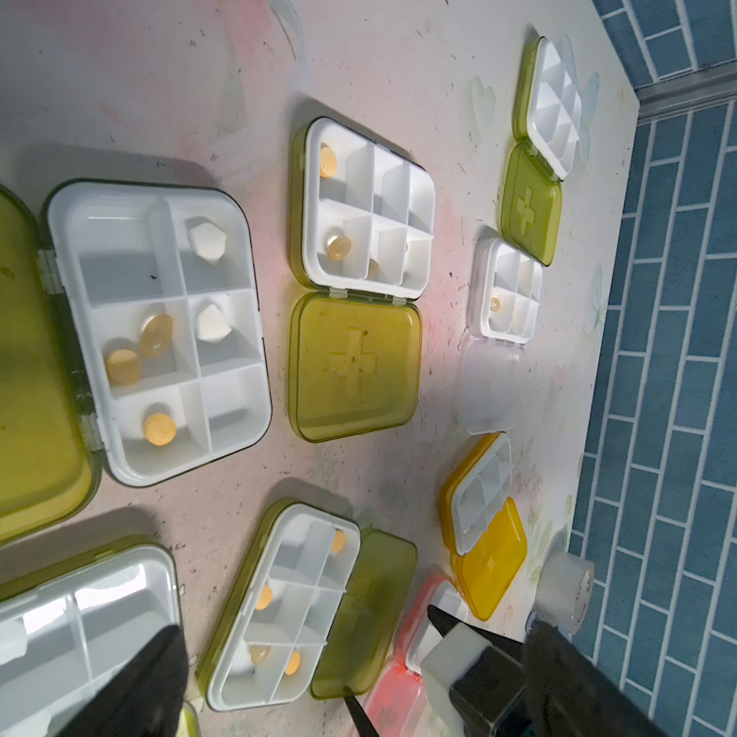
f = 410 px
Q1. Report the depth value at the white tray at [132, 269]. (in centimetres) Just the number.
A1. 13.6

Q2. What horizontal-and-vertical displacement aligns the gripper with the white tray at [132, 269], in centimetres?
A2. left 7.3, then up 6.1

